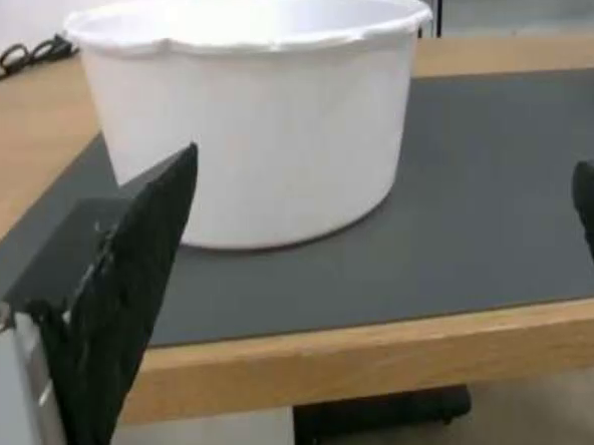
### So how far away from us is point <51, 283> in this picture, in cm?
8.9 centimeters

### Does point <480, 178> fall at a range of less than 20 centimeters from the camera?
no

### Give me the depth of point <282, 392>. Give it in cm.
24.4 centimeters

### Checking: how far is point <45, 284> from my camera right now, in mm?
88 millimeters

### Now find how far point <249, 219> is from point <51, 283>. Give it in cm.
19.0 centimeters

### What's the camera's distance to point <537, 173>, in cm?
35.3 centimeters

